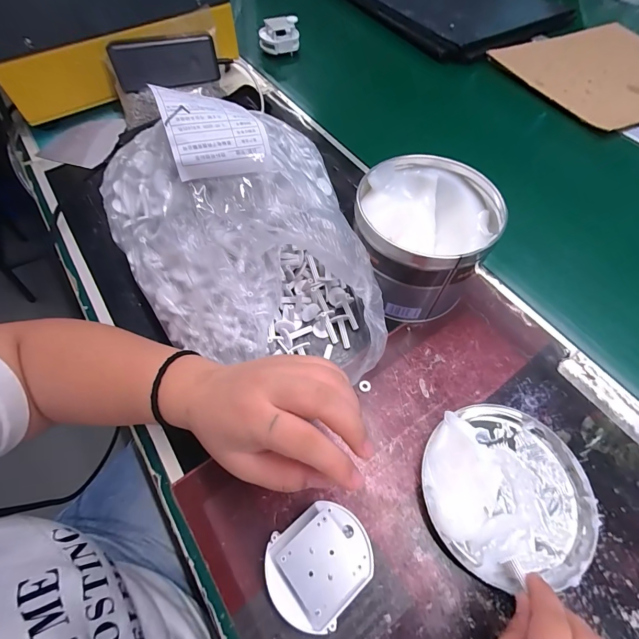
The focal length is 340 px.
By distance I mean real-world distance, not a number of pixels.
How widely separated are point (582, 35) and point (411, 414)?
91.9 centimetres

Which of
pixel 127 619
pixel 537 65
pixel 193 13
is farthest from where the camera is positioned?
pixel 537 65

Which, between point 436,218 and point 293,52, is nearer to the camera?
point 436,218

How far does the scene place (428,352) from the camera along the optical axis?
333 mm

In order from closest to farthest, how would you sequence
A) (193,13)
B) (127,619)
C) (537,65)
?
(127,619) < (193,13) < (537,65)

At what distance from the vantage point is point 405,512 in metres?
0.266

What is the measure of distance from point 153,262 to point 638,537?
0.446 meters

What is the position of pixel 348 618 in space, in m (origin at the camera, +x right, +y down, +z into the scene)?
(0.020, 0.206, 0.234)

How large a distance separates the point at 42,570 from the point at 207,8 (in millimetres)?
659

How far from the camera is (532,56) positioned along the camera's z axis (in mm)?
641

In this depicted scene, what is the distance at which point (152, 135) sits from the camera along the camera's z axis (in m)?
0.309

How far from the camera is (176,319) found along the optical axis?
0.309m

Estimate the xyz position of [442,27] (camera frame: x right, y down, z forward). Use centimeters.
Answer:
(23.9, -56.7, 66.3)

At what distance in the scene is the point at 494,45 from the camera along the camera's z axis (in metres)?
0.635

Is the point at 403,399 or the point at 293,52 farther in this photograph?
the point at 293,52

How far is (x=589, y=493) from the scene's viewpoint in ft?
0.869

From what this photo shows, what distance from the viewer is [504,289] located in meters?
0.378

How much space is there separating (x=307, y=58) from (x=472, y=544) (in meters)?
0.800

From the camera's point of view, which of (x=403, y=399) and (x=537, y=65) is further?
(x=537, y=65)

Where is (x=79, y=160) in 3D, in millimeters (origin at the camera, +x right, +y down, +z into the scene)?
(-327, -216, 463)

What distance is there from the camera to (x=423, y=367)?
32.6 centimetres

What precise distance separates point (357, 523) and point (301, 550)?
45 mm

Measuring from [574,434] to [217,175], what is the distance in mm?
373
